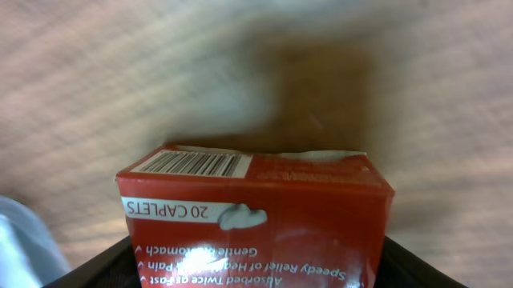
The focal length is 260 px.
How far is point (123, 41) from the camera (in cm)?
8.3
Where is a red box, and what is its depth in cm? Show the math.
Location: (246, 220)
Opposite edges: (126, 216), (386, 217)
Apparent size = sqrt((386 - 126)**2 + (217 - 216)**2) = 260 px
Actual size ~ 6.5 cm
Distance from the camera = focal length * actual size / apparent size = 260 * 6.5 / 260 = 6.5 cm
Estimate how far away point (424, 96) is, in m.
0.08
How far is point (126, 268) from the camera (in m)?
0.07
